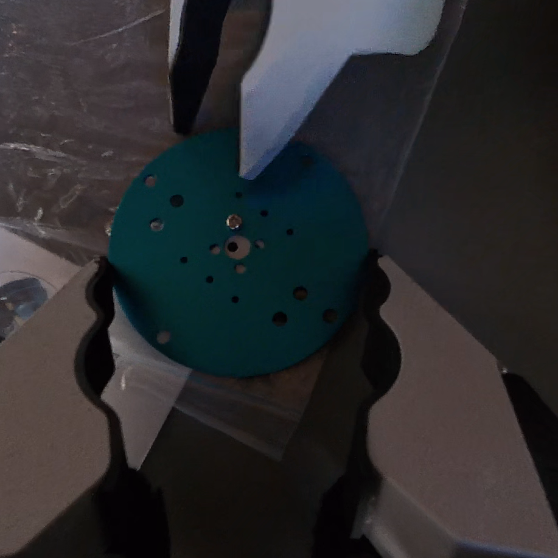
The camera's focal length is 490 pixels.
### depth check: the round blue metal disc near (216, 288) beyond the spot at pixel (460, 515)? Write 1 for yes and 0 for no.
1

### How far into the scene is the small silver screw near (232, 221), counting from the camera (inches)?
~6.0 in.

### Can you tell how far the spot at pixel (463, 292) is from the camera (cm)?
~15.5 cm.

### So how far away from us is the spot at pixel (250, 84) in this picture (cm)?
~13.4 cm.

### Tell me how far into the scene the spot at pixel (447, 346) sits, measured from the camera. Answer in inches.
~3.9 in.

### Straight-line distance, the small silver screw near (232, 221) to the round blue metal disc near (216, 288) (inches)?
~0.8 in.

